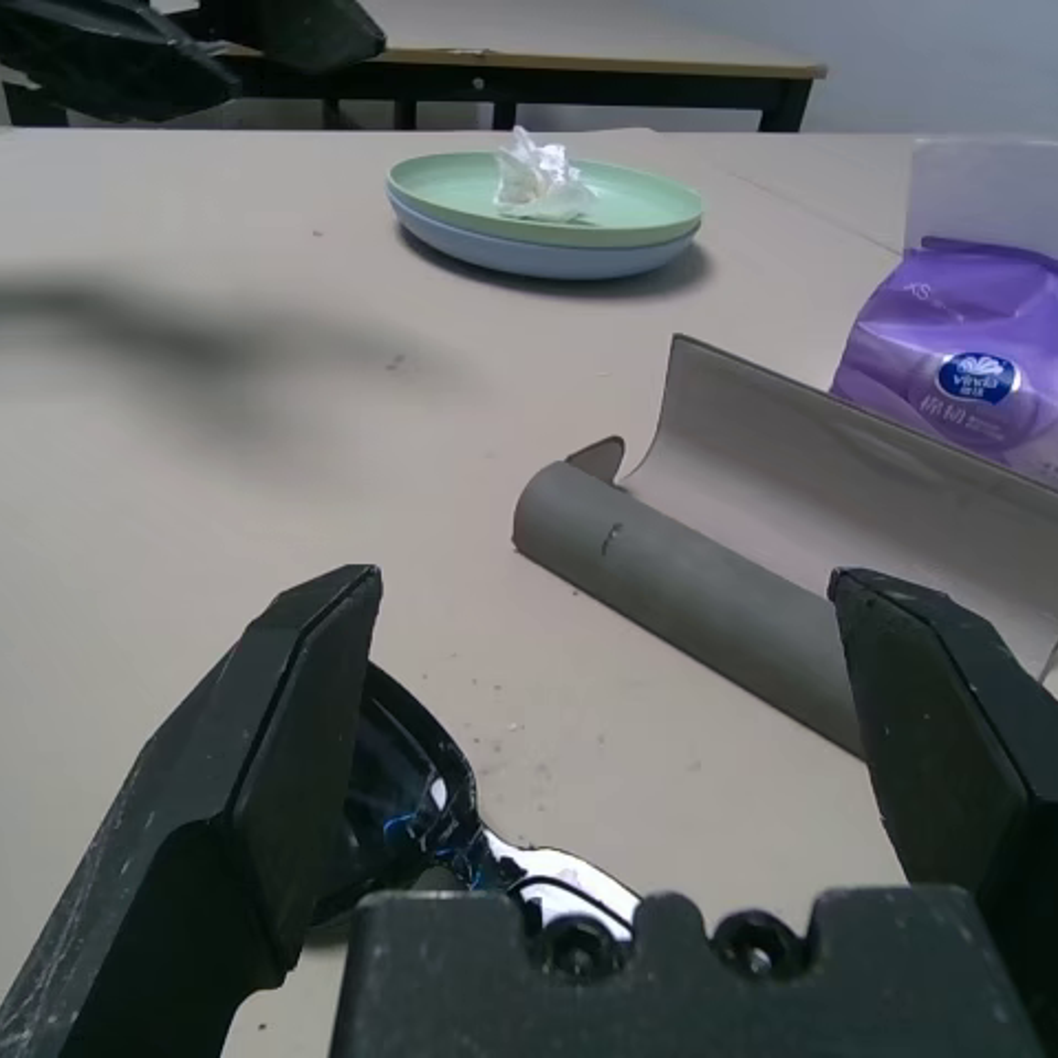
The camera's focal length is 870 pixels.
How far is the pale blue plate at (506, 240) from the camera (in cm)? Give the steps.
True span ≈ 14.6 cm
Edges: (406, 227), (668, 262)
Span in pixels = √((668 − 406)² + (262 − 227)²) = 264 px
Depth = focal length × true span / span in pixels = 870 × 14.6 / 264 = 48.1 cm
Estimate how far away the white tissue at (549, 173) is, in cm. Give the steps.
True span ≈ 4.8 cm
Edges: (498, 171), (579, 175)
Span in pixels = √((579 − 498)² + (175 − 171)²) = 81 px
Depth = focal length × true span / span in pixels = 870 × 4.8 / 81 = 51.6 cm
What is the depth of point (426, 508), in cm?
29.2
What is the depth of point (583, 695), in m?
0.232
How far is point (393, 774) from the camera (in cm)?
18.1
